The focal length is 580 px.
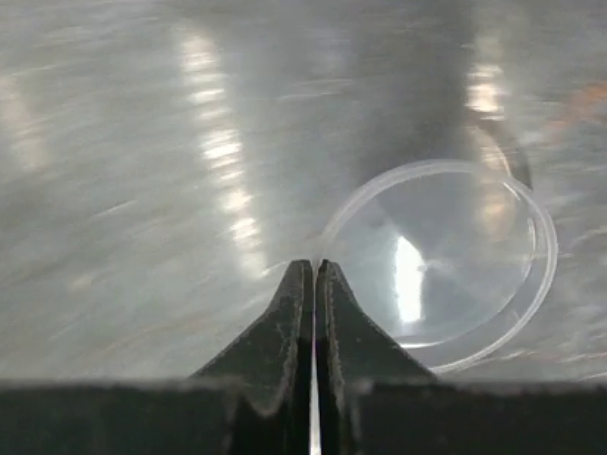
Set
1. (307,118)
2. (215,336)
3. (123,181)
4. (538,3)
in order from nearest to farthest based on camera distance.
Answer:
(538,3)
(307,118)
(123,181)
(215,336)

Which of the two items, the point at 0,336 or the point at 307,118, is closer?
the point at 307,118

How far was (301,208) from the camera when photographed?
0.18 meters

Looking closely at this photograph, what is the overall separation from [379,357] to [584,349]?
12.9cm

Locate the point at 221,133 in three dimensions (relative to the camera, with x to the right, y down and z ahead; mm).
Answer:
(-25, -29, 177)

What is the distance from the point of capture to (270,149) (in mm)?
176

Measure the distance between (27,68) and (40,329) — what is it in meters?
0.10

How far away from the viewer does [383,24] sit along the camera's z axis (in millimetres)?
154

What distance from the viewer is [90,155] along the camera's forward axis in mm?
189

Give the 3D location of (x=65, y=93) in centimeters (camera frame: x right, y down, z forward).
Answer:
(-7.5, -4.2, 18.0)

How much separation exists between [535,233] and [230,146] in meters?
0.10

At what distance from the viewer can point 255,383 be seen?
77 millimetres

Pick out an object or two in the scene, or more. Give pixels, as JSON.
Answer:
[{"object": "clear round lid", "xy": [445, 261]}]

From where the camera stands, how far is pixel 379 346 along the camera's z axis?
9.2cm

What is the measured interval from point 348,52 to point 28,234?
13.0 centimetres

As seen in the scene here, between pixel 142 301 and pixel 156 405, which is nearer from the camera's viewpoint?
pixel 156 405

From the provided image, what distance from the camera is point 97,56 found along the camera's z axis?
17.3cm

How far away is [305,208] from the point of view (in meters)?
0.18
